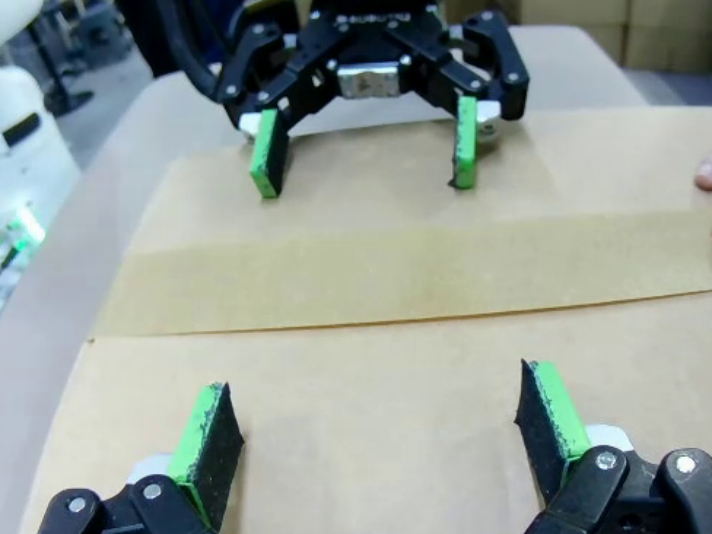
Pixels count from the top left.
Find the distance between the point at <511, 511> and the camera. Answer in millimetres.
123 millimetres

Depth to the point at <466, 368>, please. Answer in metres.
0.164 metres

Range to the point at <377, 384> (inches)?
6.5 inches

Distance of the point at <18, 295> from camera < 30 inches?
yes

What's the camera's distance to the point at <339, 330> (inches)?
7.2 inches

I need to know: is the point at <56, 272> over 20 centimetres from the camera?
yes

